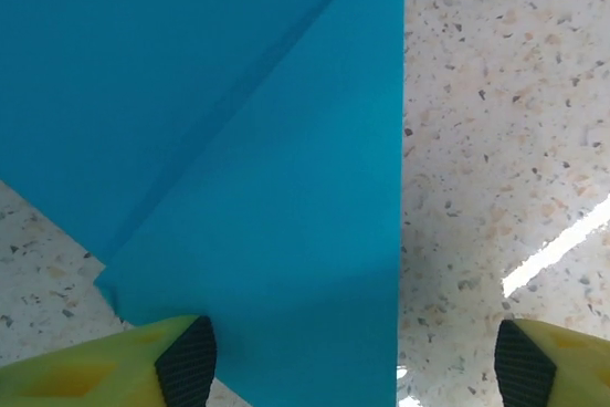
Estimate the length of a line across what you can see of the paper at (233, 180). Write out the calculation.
Real size ≈ 10.8 cm
Endpoints: (3, 180), (399, 180)
Size in the image = 399 − 3 = 396 px
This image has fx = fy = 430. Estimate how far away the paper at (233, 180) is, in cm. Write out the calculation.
Distance = focal length × real size / size in the image = 430 × 10.8 / 396 = 11.7 cm
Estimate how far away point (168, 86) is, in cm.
11.5
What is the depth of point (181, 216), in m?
0.12
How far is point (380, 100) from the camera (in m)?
0.11
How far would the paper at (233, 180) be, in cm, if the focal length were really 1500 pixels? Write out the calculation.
Distance = focal length × real size / size in the image = 1500 × 10.8 / 396 = 40.9 cm
